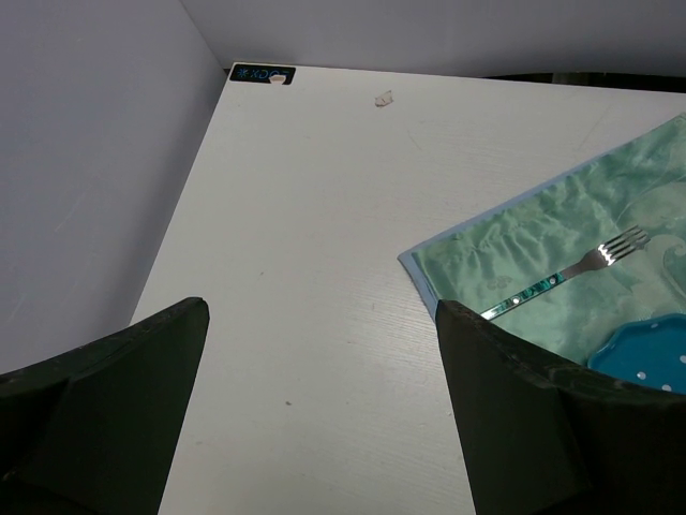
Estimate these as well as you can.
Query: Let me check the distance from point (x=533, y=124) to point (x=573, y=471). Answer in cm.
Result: Around 58.0 centimetres.
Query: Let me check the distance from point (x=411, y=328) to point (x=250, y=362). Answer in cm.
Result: Around 20.3 centimetres.
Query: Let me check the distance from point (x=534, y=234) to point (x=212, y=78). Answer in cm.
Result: Around 56.5 centimetres.
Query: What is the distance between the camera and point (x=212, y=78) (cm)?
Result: Around 71.0 centimetres.
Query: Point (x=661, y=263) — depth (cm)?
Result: Around 46.4 centimetres.
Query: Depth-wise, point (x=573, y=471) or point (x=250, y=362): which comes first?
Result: Point (x=573, y=471).
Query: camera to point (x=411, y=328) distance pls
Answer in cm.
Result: Around 49.9 centimetres.
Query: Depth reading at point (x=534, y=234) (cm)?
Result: Around 50.4 centimetres.
